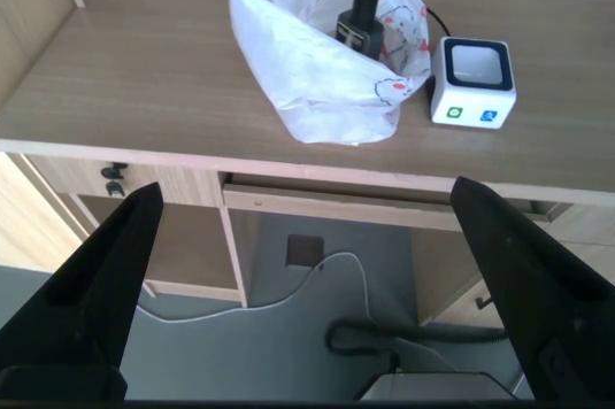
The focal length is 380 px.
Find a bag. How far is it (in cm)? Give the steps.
Location: (337, 92)
Edge pixels: (251, 70), (430, 70)
Apparent span = 430 − 251 = 179 px
True span ≈ 22.8 cm
Depth = focal length × true span ÷ apparent span = 380 × 22.8 ÷ 179 = 48.4 cm
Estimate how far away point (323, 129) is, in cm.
47.1
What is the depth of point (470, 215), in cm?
11.9
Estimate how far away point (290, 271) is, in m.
1.170
